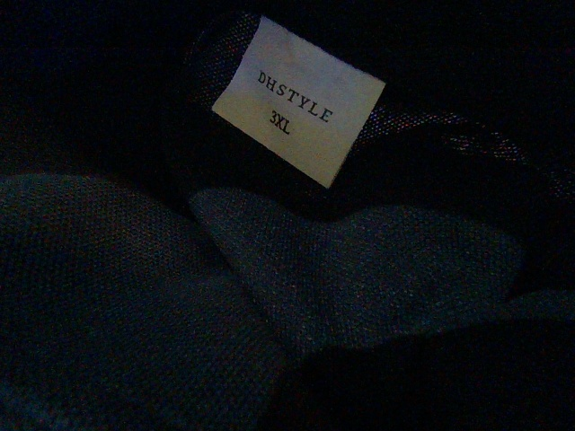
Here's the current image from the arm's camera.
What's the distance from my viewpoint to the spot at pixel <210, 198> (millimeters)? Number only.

87

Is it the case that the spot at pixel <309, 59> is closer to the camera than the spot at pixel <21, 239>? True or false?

False

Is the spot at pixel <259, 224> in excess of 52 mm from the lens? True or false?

True

